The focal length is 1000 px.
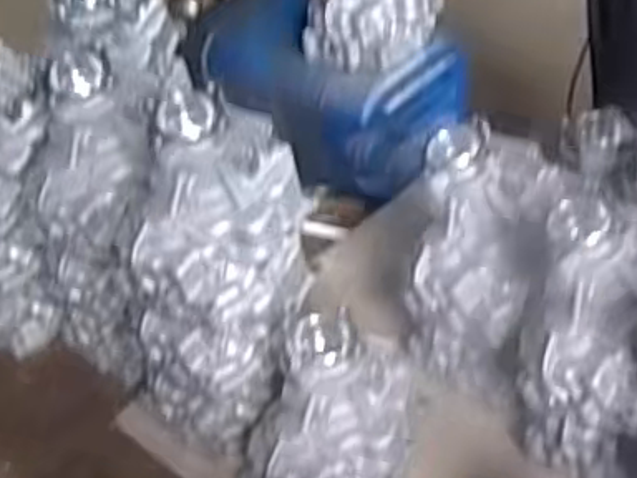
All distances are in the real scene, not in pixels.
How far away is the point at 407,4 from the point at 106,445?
0.818 metres

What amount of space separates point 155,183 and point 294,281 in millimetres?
234

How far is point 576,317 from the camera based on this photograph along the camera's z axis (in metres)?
1.086

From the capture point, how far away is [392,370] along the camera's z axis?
123.4 cm

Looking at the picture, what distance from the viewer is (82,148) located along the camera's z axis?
4.056ft

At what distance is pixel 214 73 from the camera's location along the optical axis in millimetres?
1766

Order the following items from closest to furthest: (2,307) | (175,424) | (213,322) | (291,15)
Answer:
(213,322)
(175,424)
(2,307)
(291,15)

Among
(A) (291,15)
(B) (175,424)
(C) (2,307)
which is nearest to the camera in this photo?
(B) (175,424)

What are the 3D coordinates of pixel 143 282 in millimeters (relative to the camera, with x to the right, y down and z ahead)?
(-200, 50, 1144)

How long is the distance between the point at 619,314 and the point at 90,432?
71.9 cm

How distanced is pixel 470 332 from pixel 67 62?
0.601 metres

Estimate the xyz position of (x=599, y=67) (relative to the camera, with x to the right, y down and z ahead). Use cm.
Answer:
(48.7, -29.8, 170.8)

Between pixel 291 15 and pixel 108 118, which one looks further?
pixel 291 15

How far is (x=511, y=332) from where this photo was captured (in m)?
1.207

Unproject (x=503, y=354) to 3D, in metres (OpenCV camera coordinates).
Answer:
(0.227, 0.142, 1.216)

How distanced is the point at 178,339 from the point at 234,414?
16.0cm

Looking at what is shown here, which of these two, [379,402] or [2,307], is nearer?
[379,402]

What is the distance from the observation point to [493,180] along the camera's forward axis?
1.209 meters

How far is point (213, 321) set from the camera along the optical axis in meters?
1.127

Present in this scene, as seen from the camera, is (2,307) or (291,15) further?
(291,15)

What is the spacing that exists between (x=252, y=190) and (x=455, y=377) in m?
0.391

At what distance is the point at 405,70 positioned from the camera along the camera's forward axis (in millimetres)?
1580

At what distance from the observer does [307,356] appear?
1.170 m
